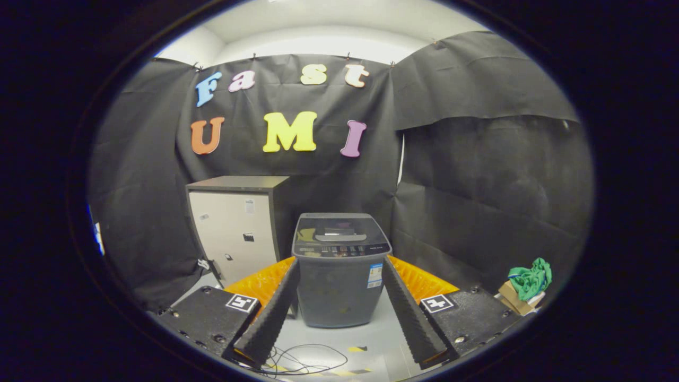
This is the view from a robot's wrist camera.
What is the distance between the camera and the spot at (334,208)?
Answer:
115.2 cm, roughly.
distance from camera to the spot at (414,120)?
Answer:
The spot at (414,120) sits about 98.5 cm away.
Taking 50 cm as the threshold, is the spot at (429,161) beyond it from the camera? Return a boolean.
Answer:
true
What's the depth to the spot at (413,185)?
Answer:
The depth is 107.6 cm.
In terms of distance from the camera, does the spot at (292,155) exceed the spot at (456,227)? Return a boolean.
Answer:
true
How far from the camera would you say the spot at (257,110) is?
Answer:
Roughly 88.7 cm.
